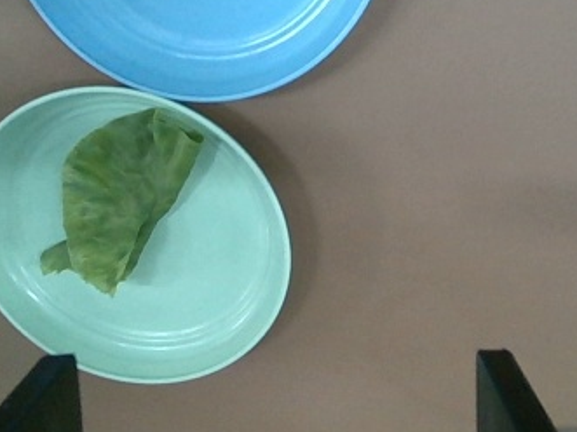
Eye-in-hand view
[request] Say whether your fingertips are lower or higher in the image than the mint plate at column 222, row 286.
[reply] lower
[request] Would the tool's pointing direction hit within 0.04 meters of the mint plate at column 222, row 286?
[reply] nope
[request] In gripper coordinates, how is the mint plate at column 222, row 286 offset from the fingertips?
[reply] left: 0.050 meters; down: 0.073 meters; forward: 0.243 meters
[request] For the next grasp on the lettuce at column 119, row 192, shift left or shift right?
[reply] left
